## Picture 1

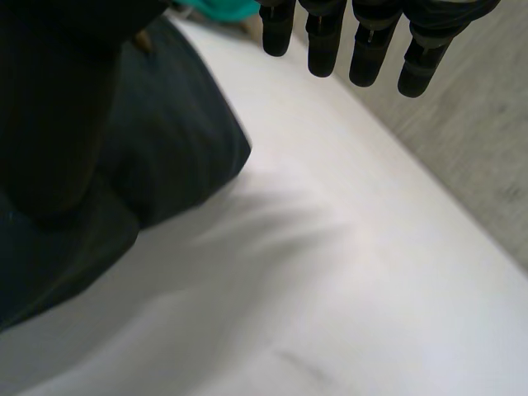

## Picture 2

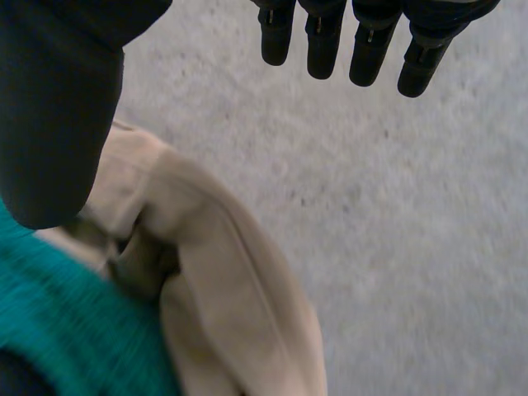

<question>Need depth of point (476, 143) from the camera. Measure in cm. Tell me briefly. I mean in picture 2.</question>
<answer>Roughly 54.2cm.</answer>
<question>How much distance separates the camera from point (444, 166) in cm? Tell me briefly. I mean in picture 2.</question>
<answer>Looks like 54.7cm.</answer>
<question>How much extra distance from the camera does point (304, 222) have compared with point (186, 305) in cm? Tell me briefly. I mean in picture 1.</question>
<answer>About 10.6cm.</answer>
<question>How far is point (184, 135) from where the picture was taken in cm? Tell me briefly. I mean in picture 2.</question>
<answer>Roughly 53.8cm from the viewpoint.</answer>
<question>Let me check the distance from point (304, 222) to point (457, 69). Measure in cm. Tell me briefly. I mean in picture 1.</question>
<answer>Looks like 47.5cm.</answer>
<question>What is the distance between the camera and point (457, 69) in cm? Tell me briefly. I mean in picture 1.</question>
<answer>55.7cm or so.</answer>
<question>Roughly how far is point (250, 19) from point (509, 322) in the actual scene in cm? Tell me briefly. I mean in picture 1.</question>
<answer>Somewhere around 52.8cm.</answer>
